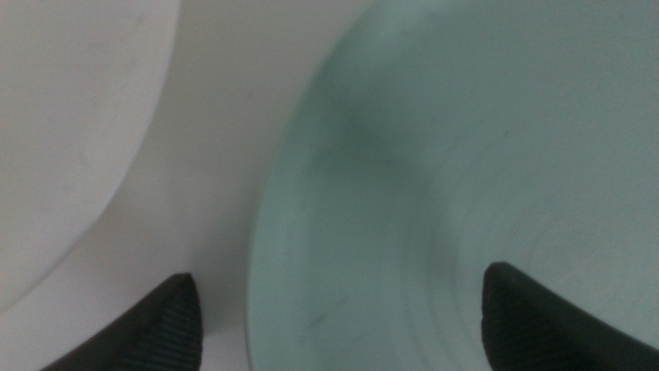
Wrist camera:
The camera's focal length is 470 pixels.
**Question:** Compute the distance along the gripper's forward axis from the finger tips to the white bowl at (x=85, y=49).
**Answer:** Approximately 0.8 in

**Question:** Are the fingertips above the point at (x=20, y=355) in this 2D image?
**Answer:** Yes

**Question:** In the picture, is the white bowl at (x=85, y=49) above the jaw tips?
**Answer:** Yes

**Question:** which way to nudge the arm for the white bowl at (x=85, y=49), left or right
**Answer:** Left

